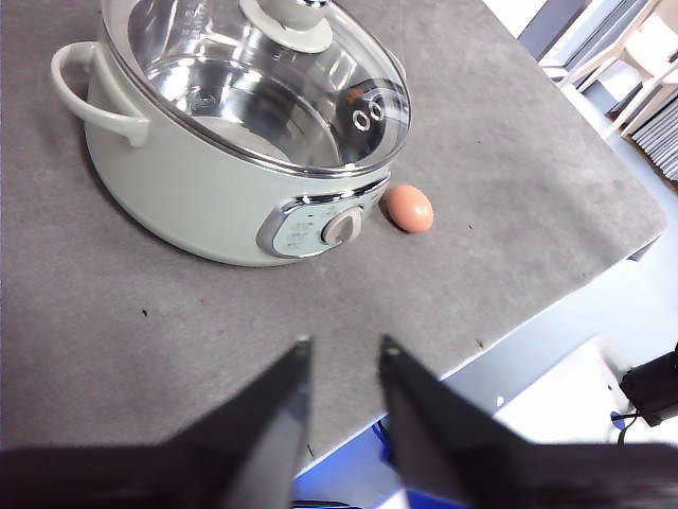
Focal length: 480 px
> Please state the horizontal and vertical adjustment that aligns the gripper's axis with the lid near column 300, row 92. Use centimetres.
left 4.6 centimetres and up 5.5 centimetres
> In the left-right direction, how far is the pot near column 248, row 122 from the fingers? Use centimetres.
left 10.0 centimetres
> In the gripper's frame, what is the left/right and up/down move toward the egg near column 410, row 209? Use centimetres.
right 6.9 centimetres and down 6.4 centimetres
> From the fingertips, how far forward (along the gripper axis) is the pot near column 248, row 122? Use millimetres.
around 390 millimetres
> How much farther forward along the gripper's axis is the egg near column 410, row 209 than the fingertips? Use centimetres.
around 39.0 centimetres
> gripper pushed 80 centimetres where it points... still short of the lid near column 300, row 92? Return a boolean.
false
